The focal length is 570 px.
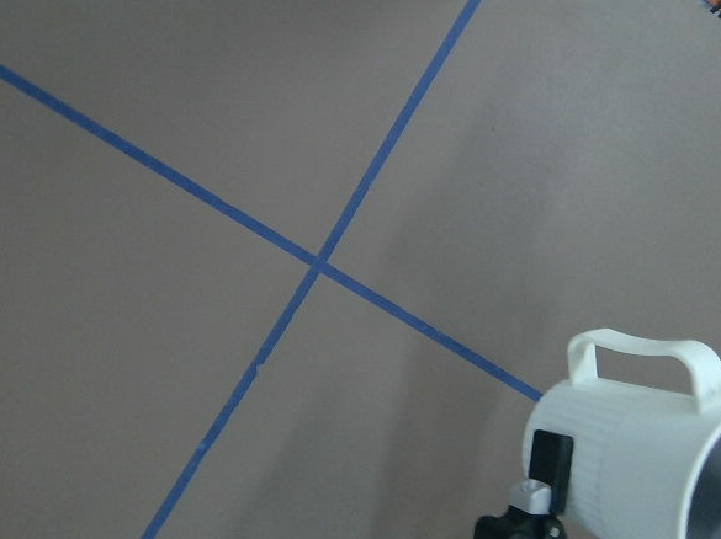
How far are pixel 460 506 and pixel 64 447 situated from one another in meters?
0.343

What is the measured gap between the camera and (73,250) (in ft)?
1.560

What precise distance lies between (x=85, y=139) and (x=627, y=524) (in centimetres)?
47.2

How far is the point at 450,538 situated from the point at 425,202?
0.301 meters

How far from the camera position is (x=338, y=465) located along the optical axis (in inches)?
19.62

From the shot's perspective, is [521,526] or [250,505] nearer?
[521,526]

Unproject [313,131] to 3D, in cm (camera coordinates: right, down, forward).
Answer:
(-4.1, -12.1, 50.0)

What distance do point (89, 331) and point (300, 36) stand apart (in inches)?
12.16

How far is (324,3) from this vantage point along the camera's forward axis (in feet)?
1.649

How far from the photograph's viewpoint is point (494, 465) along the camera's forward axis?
0.514m

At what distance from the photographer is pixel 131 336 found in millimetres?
480

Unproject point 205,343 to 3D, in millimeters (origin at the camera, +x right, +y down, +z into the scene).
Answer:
(-132, 63, 487)

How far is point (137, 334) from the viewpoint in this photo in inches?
18.92

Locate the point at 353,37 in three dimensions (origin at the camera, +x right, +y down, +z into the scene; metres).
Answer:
(-0.007, -0.204, 0.505)

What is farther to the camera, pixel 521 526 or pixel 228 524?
pixel 228 524

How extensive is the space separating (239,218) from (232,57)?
138 millimetres

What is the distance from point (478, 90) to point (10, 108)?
398 mm

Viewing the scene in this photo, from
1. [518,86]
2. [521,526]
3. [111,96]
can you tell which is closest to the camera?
[521,526]

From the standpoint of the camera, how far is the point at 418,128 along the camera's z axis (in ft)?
1.676

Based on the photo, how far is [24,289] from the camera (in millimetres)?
470

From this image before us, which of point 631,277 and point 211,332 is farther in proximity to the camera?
point 631,277

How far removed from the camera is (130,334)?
1.574ft

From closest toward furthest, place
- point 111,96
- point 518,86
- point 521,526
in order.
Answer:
point 521,526 → point 111,96 → point 518,86
